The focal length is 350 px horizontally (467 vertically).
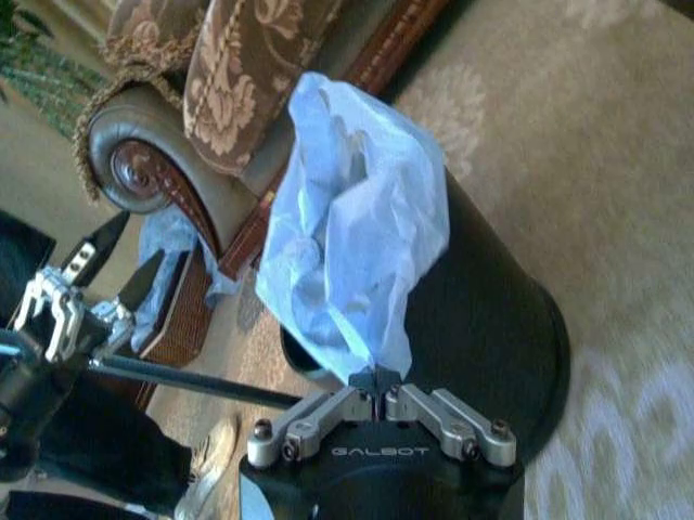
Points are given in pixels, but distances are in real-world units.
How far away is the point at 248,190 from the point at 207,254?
0.67 metres

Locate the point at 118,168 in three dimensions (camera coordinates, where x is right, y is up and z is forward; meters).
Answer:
(-0.654, 0.210, 0.990)

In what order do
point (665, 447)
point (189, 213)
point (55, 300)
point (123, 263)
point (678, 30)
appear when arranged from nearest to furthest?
point (55, 300), point (665, 447), point (678, 30), point (189, 213), point (123, 263)

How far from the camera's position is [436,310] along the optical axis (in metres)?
0.30

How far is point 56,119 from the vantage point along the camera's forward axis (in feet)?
5.71

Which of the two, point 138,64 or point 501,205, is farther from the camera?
point 138,64

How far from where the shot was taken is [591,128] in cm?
49.5

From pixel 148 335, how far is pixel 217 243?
2.014 feet

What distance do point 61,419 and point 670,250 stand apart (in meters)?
1.14

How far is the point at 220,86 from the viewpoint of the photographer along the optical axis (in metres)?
0.82

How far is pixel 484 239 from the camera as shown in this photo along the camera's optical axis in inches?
13.69

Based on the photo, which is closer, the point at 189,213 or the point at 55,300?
the point at 55,300

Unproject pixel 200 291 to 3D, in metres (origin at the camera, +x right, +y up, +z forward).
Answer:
(-0.686, -0.084, 1.609)

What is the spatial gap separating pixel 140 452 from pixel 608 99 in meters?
1.11

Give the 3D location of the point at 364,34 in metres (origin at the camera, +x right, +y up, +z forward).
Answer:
(0.034, 0.418, 0.840)

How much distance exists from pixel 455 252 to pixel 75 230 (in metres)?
2.70

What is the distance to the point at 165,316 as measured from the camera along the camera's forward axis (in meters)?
1.51

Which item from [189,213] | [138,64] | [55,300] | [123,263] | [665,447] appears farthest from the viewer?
[123,263]

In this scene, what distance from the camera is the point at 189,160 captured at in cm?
99.6

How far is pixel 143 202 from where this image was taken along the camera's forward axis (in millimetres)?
1046

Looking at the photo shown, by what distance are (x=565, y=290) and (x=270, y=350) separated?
78.7 cm

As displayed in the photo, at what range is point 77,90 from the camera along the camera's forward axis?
1.73m

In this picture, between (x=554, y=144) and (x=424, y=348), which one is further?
(x=554, y=144)
